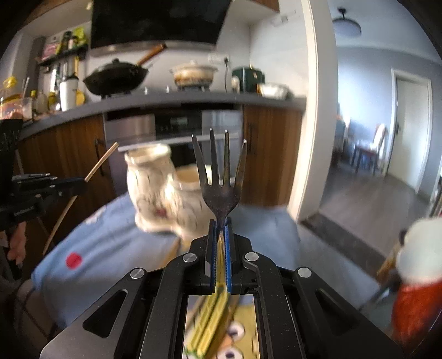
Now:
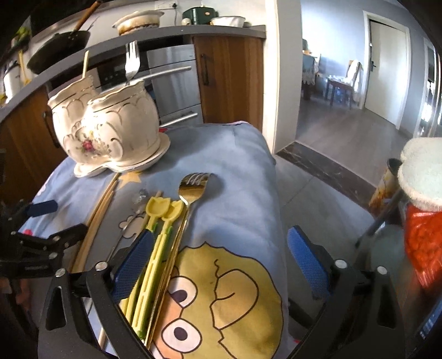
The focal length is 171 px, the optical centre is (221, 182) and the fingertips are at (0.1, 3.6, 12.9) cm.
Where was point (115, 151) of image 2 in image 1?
[188, 225]
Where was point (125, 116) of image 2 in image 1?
[204, 204]
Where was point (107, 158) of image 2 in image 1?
[174, 224]
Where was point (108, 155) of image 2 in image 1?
[178, 223]
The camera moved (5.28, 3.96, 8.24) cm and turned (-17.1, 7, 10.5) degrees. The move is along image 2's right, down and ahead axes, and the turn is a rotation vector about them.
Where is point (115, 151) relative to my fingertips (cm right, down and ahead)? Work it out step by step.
Same point in image 1: (188, 225)
Lens distortion: too large to triangulate
Estimated depth ≈ 17.7 cm
Right of the camera ≈ -13.0 cm
Down from the camera ≈ -3.8 cm
Offset = (right, down, depth) - fingertips = (-13.0, -3.8, 17.7) - (0.1, 3.6, 12.9) = (-13.1, -7.4, 4.8) cm
Between the fingers? no
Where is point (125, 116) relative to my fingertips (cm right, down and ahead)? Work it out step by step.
Same point in image 1: (204, 204)
Lens distortion: too large to triangulate
Estimated depth ≈ 15.7 cm
Right of the camera ≈ -10.6 cm
Down from the camera ≈ -7.4 cm
Offset = (right, down, depth) - fingertips = (-10.6, -7.4, 15.7) - (0.1, 3.6, 12.9) = (-10.7, -11.0, 2.8) cm
Between the fingers? no
